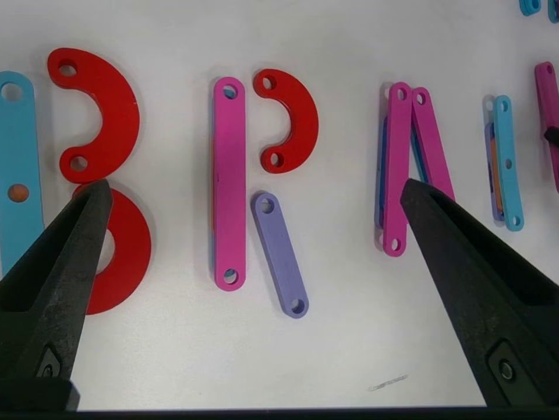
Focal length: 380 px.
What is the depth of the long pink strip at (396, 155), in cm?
28.4
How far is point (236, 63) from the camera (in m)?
0.244
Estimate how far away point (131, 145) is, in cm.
21.2
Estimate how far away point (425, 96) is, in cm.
29.3
